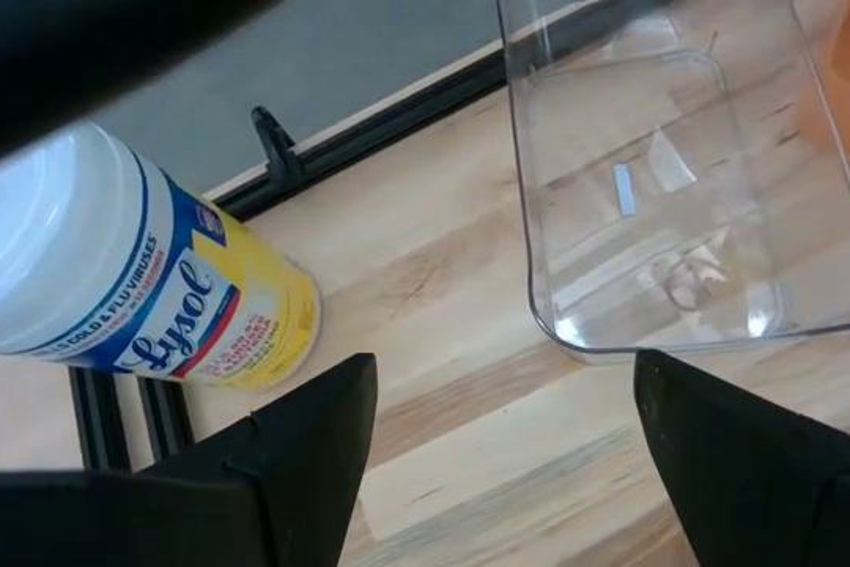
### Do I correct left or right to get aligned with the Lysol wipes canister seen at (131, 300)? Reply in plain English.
In this image, the Lysol wipes canister seen at (131, 300) sits on the gripper's left.

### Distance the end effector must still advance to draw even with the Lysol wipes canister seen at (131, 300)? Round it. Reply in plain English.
The Lysol wipes canister seen at (131, 300) lies ahead of the gripper tips, along the gripper axis, by 11 cm.

